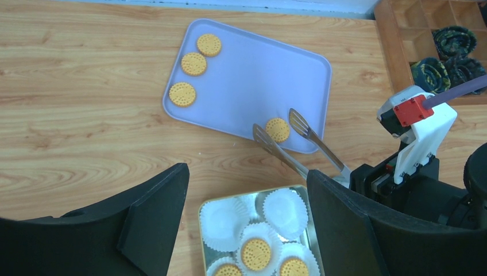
**to reach the purple tray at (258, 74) do the jaws go right?**
yep

**Range to the purple tray? Measure in m. Just the number.**
0.500

**How deep is the gold-rimmed tin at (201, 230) relative to the fingertips, in the gripper's pointing direction? Measure in m. Just the number.**
0.055

**What's the horizontal offset of the gold-rimmed tin from the tool tip in this view? Measure in m.**
0.072 to the left

